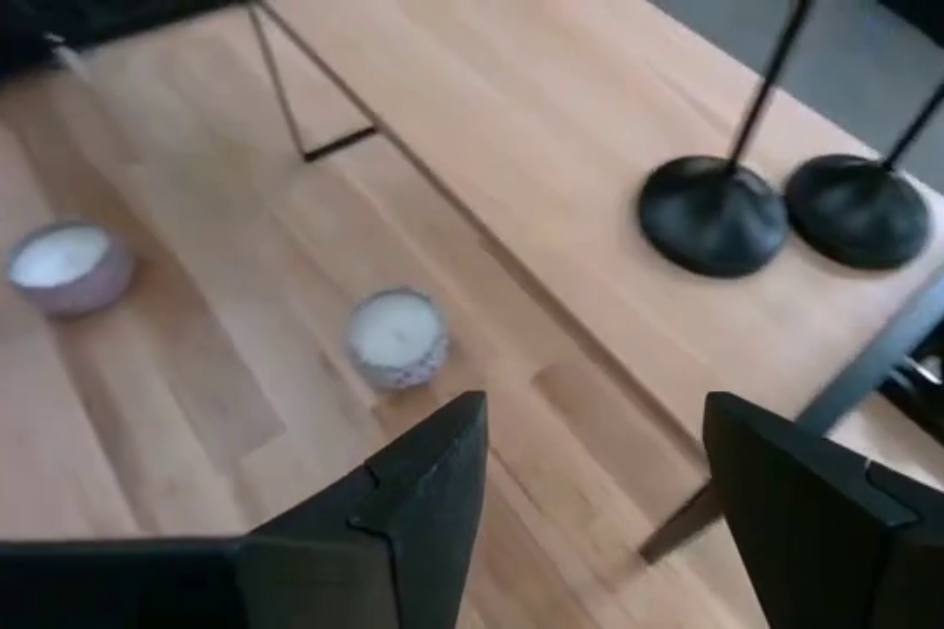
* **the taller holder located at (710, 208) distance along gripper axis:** 150 mm.
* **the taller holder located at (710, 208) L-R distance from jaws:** 57 mm right.
